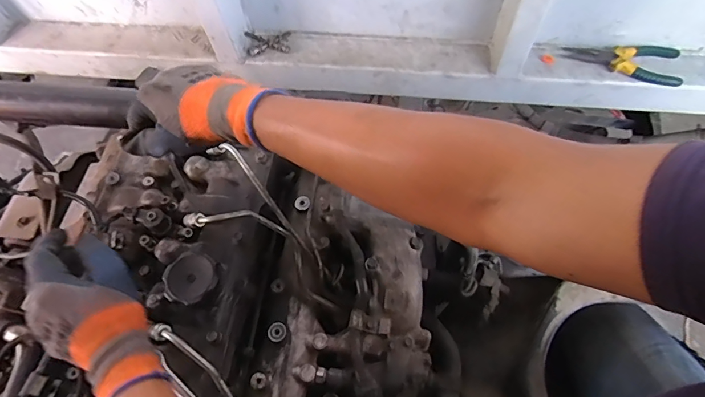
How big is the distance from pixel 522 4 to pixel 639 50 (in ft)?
0.87

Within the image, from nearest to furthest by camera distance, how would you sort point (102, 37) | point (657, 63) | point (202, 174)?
point (202, 174), point (657, 63), point (102, 37)

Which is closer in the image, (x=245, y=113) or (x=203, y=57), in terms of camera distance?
(x=245, y=113)

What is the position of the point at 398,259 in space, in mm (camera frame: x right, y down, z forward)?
(61, 81, 575)

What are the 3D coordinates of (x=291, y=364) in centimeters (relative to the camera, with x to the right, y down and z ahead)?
(-7.7, 21.1, 54.4)

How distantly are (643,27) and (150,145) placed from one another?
0.81m

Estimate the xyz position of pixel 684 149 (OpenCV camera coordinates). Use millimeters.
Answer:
(179, -27, 231)

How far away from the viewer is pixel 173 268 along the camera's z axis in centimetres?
51.9

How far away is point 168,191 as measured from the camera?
0.61 m

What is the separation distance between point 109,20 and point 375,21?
0.53 metres

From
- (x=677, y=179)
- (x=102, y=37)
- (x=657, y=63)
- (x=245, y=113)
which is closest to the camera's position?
(x=677, y=179)

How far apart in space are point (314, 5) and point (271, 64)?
13.0cm

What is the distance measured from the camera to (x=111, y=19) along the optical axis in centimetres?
83.9

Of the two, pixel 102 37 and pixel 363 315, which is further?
pixel 102 37

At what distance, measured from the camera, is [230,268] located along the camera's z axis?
56.2 cm

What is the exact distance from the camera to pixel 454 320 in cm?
73.4

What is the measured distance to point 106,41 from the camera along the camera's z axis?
84.4 centimetres

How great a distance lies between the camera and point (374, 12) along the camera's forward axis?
732 millimetres

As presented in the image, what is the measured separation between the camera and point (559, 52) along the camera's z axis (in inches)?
29.12

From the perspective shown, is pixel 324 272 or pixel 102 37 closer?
pixel 324 272

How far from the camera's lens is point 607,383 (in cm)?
64.8

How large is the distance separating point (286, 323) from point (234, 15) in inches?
20.96

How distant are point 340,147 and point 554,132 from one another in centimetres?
90.4
